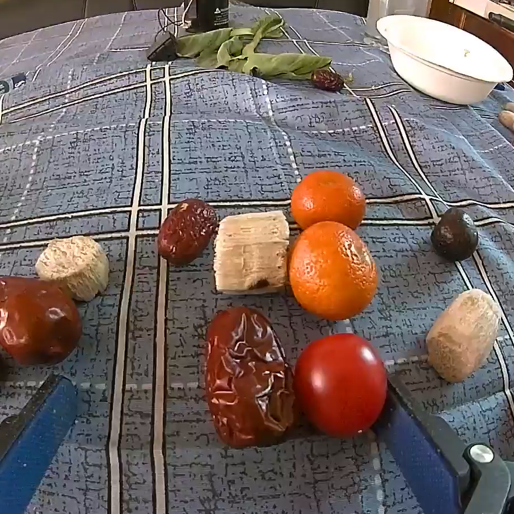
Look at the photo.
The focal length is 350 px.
What depth would a depth sensor at the camera report for the red tomato? Tell me briefly.
Answer: The depth is 88 millimetres.
Tell me how wide the wrinkled date at 249,374 is. Tell me briefly.
Answer: Roughly 24 millimetres.
What's the depth to the wrinkled date at 249,374? Tell me briefly.
Answer: The camera is 90 millimetres from the wrinkled date at 249,374.
